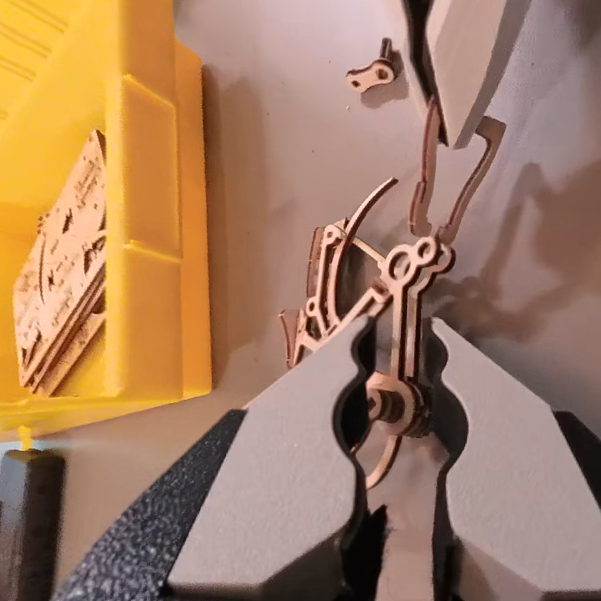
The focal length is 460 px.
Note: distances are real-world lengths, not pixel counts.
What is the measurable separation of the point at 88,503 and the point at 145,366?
17.7cm

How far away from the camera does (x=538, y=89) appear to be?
13.8 centimetres

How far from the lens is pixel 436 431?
102 mm

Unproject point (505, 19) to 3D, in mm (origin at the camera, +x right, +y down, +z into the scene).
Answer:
(45, -59, 102)

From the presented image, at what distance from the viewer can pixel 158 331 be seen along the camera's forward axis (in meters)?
0.207

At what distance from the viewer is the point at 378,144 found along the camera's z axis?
184 millimetres

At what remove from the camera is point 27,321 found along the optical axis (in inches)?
15.24

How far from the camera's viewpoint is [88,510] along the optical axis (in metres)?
0.318

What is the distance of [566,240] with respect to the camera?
0.122 m

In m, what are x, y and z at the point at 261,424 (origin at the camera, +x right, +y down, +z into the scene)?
(-0.007, 0.025, 0.093)

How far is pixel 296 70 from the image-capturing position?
0.759 ft

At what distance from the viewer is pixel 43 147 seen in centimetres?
37.6

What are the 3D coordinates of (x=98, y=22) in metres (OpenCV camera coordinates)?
(-0.093, -0.133, 0.282)
